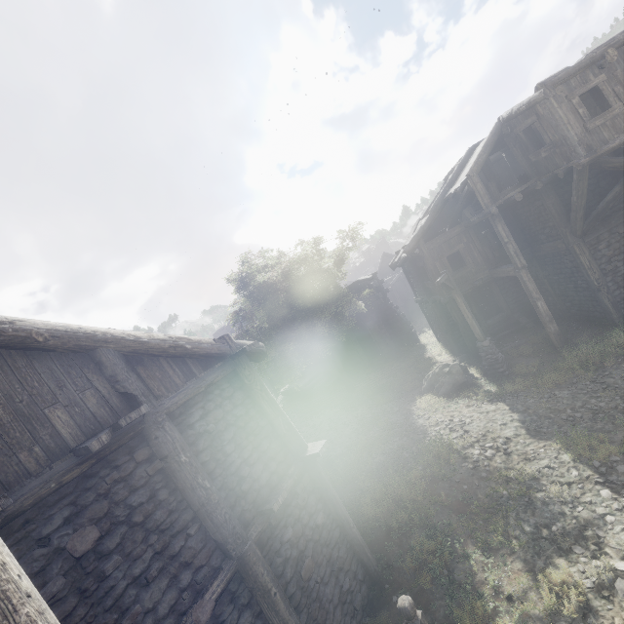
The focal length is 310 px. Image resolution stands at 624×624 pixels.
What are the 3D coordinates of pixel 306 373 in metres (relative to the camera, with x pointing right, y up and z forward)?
(-0.50, -5.74, 28.91)

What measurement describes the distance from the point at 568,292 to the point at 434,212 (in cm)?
724

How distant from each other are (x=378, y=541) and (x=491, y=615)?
3.10 m

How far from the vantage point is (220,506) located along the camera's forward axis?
5492 millimetres

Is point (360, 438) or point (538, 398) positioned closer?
point (538, 398)

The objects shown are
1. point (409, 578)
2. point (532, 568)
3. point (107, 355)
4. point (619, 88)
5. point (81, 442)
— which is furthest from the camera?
point (619, 88)

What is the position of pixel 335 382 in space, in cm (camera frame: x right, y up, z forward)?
(196, -579, 2556)

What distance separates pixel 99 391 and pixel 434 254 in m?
15.1

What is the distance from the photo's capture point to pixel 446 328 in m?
18.1

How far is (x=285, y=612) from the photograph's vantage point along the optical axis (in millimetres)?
5461

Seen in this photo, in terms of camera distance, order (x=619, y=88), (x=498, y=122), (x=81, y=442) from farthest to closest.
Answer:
(x=498, y=122) → (x=619, y=88) → (x=81, y=442)

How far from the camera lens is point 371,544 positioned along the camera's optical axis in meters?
8.45

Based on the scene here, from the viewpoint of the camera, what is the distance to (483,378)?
13.9 meters

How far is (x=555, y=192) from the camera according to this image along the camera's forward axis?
503 inches

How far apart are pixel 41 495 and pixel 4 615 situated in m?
2.39

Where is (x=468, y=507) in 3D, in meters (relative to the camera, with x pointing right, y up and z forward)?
(4.08, -5.09, 8.12)

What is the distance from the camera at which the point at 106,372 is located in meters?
5.25

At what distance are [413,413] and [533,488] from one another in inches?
244

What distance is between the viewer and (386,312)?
26.7m

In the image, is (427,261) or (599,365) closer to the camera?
(599,365)

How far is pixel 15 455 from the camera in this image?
160 inches

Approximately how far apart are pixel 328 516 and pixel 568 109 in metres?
14.9

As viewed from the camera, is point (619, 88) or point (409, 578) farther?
point (619, 88)
